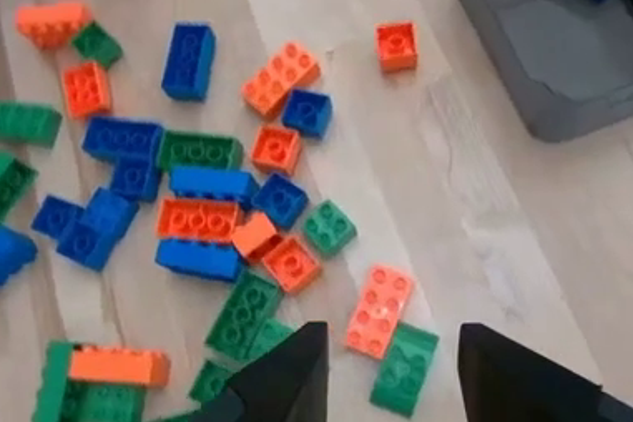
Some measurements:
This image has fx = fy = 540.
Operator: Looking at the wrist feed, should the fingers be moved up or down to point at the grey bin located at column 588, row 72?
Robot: up
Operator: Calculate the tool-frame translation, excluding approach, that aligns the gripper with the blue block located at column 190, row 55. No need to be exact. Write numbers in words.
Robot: one hundred forty-nine millimetres to the left; forty-nine millimetres up
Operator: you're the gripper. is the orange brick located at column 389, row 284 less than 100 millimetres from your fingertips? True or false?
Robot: false
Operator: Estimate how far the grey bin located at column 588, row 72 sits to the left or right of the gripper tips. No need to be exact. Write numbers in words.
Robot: one hundred eighty-four millimetres to the right
